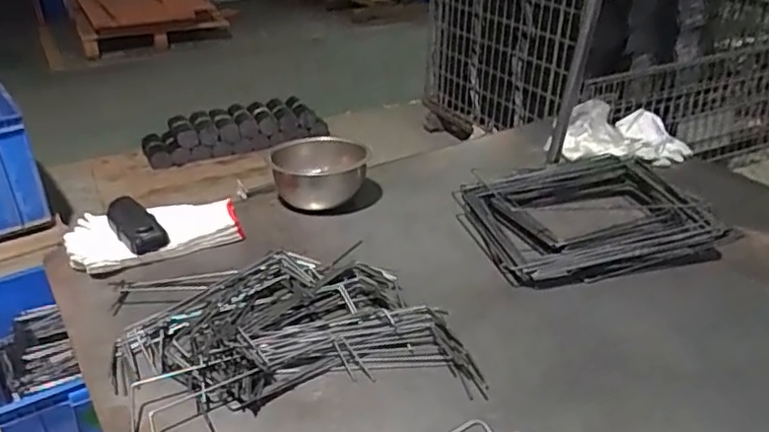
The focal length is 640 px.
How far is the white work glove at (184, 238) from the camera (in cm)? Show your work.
Edge pixels: (64, 247), (242, 227)
Actual size ≈ 23.9 cm
Size in the image = √((242 − 64)² + (247 − 227)²) = 179 px
Distance from the camera = focal length × actual size / size in the image = 640 × 23.9 / 179 = 85.5 cm
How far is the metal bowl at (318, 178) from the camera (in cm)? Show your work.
Edge pixels: (268, 163), (367, 163)
Actual size ≈ 14.7 cm
Size in the image = 367 − 268 = 99 px
Distance from the camera = focal length × actual size / size in the image = 640 × 14.7 / 99 = 95.0 cm
